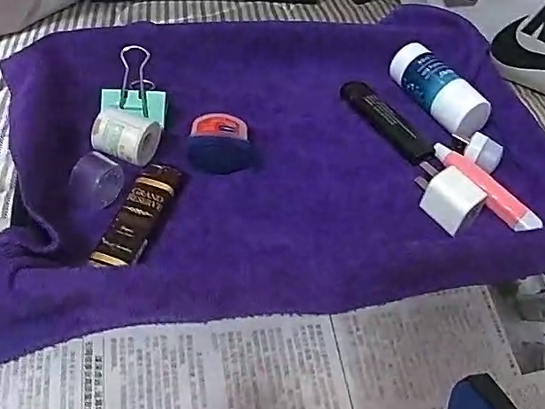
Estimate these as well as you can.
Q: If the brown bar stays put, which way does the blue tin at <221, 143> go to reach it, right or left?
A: Left
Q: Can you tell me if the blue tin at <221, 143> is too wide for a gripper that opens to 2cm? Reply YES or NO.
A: YES
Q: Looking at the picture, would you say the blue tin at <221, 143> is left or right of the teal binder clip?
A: Right
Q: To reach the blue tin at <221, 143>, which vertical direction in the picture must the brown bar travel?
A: Up
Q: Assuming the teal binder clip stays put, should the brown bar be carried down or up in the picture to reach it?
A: Up
